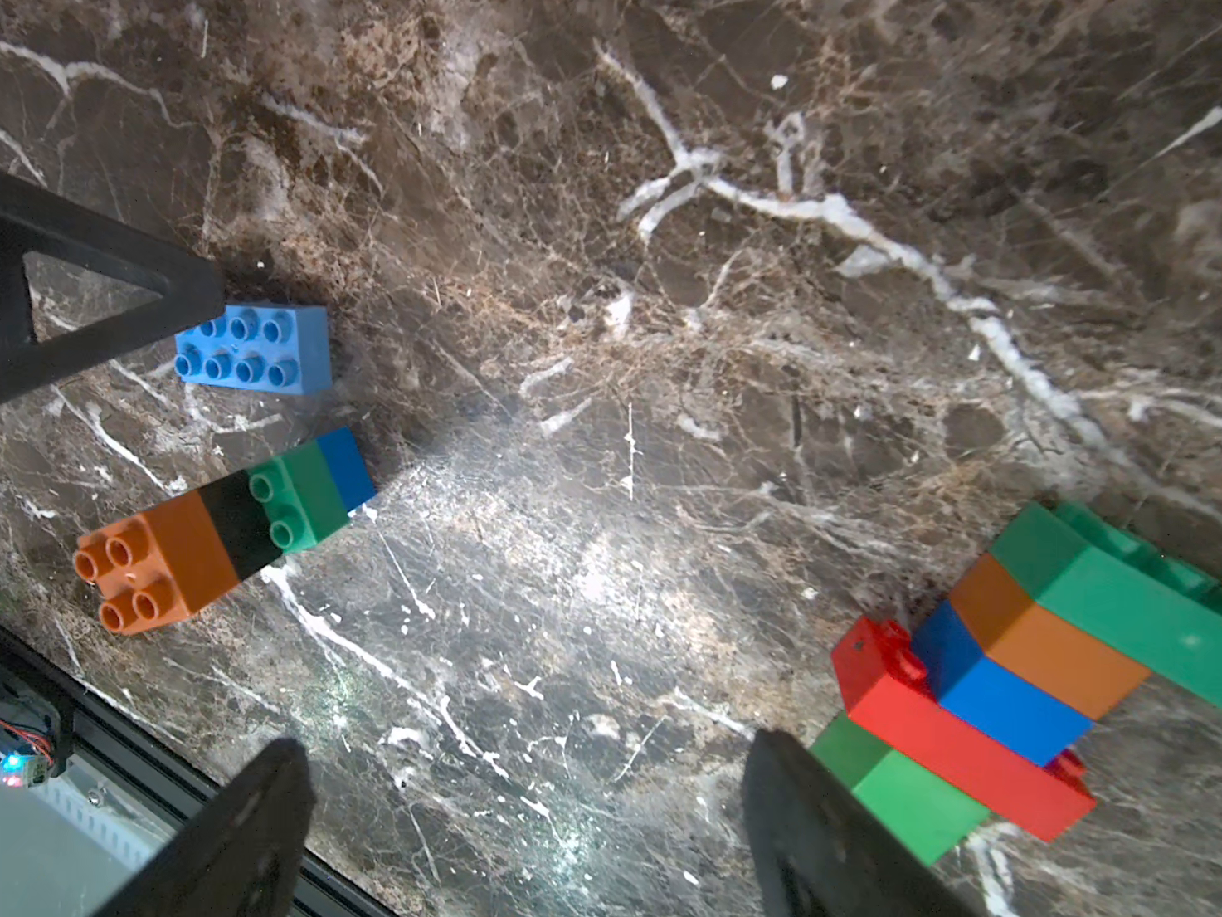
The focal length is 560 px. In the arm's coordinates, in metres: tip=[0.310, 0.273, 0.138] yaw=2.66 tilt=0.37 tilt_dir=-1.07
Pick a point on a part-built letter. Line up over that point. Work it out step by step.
Part-built letter: at (1012, 668)
Where the gripper would land: (639, 503)
Offset right in the picture ≈ 0.109 m
Offset up in the picture ≈ -0.022 m
Picture right, in the arm's axes = (cos(yaw), sin(yaw)) = (cos(2.66), sin(2.66)) = (-0.886, 0.463)
Picture up, in the arm's axes = (-sin(yaw), cos(yaw)) = (-0.463, -0.886)
Move = offset right · picture right + offset up · picture up = 0.109 · (-0.886, 0.463) + (-0.022) · (-0.463, -0.886) = (-0.086, 0.070) m
New position = tip + move = (0.310, 0.273) + (-0.086, 0.070) = (0.224, 0.343) m
Length of the move = √((-0.086)² + 0.070²) = 0.111 m
Lined up already (within 0.02 m)? 0.111 ≥ 0.02, so no
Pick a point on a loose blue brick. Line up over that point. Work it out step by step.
Loose blue brick: at (253, 351)
Where the gripper would land: (639, 503)
Offset right in the picture ≈ -0.152 m
Offset up in the picture ≈ 0.051 m
Picture right, in the arm's axes = (cos(yaw), sin(yaw)) = (cos(2.66), sin(2.66)) = (-0.886, 0.463)
Picture up, in the arm's axes = (-sin(yaw), cos(yaw)) = (-0.463, -0.886)
Move = offset right · picture right + offset up · picture up = -0.152 · (-0.886, 0.463) + 0.051 · (-0.463, -0.886) = (0.111, -0.116) m
New position = tip + move = (0.310, 0.273) + (0.111, -0.116) = (0.421, 0.157) m
Length of the move = √(0.111² + (-0.116)²) = 0.161 m
Lined up already (within 0.02 m)? 0.161 ≥ 0.02, so no
